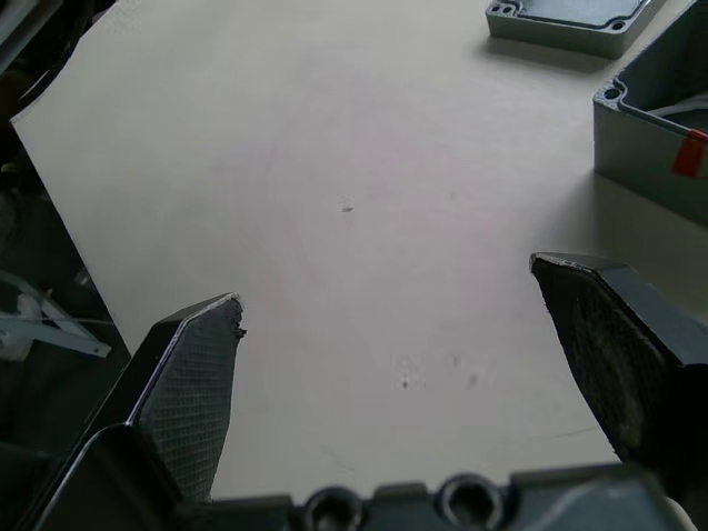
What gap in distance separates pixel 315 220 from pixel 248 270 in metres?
0.048

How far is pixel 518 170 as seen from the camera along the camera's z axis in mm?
206

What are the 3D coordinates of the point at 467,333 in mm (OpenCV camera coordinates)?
(47, 28, 178)

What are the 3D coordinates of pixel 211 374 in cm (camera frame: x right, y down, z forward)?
(-2.8, 2.1, 8.5)

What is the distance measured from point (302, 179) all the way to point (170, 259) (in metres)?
0.103

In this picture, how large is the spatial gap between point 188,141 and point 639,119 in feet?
0.980

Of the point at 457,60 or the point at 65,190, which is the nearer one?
the point at 457,60

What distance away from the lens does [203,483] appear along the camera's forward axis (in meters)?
0.073

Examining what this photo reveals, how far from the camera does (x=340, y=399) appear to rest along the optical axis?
185 mm

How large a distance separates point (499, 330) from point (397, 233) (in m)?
0.070

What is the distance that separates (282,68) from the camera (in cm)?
33.1

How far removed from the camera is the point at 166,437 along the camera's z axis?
0.217 ft

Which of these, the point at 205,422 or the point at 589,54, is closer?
the point at 205,422

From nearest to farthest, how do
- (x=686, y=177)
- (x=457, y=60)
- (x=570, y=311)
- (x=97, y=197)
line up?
(x=570, y=311)
(x=686, y=177)
(x=457, y=60)
(x=97, y=197)

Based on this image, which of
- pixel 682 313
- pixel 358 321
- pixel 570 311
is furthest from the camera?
pixel 358 321

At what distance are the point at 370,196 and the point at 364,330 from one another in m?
0.078

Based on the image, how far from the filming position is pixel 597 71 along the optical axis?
0.215 metres

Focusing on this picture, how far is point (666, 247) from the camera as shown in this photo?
0.539 ft

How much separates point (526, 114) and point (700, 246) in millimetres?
101

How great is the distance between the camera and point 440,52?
0.884 ft

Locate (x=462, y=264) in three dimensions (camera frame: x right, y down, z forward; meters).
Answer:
(0.049, 0.000, 0.194)

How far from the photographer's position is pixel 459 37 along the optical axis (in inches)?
10.58

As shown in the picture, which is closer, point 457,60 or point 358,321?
point 358,321
